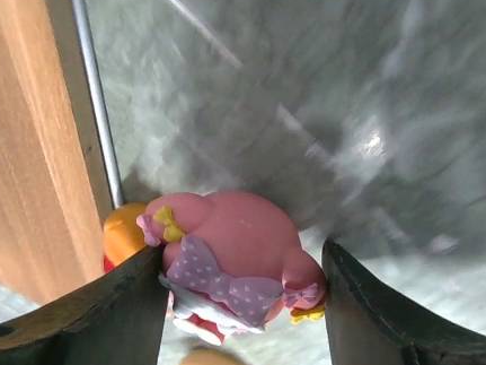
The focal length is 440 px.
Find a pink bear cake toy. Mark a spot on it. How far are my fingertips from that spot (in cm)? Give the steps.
Where the fingertips would meet: pixel (245, 254), depth ≈ 14.9 cm
Pink bear cake toy: pixel (236, 262), depth ≈ 12.0 cm
Forward = object depth − fingertip depth = 12.0 − 14.9 = -2.9 cm
Right of the fingertips ≈ -0.1 cm
Down from the fingertips ≈ -0.1 cm
Straight-line distance = √(forward² + right² + down²) = √((-2.9)² + (-0.1)² + (-0.1)²) = 2.9 cm
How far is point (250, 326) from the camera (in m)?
0.121
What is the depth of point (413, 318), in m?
0.084
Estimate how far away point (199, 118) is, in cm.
13.6
